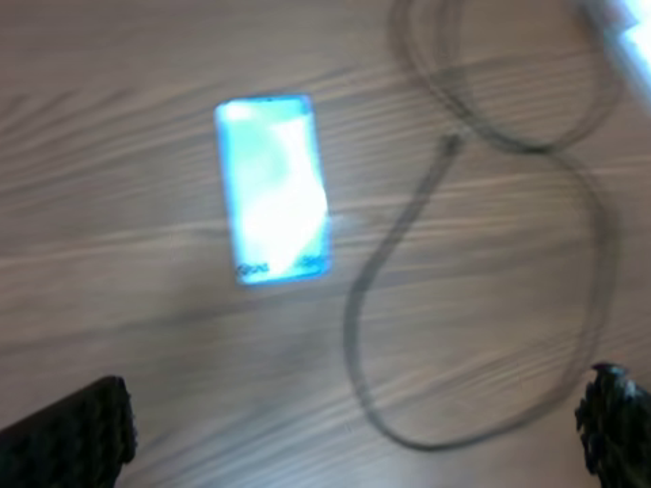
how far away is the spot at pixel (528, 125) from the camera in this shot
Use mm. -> approx. 432 mm
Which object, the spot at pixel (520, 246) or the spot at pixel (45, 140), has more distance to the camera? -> the spot at pixel (520, 246)
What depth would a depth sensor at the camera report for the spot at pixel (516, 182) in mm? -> approx. 427 mm
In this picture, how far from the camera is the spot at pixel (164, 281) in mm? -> approx. 372 mm
